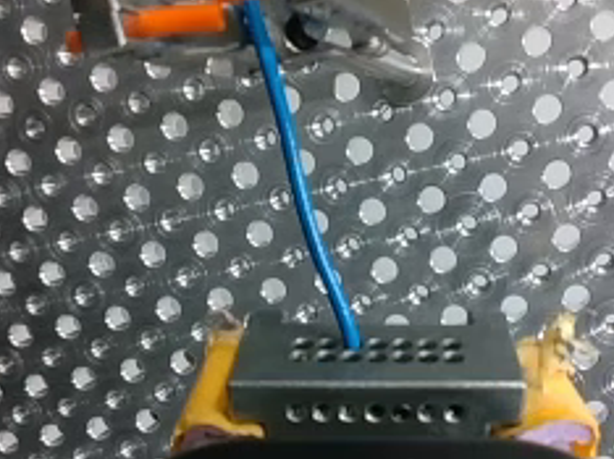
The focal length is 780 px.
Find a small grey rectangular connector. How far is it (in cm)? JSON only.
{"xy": [431, 381], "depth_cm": 11.9}
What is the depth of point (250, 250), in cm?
27.2
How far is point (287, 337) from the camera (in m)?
0.13
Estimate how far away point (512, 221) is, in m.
0.25
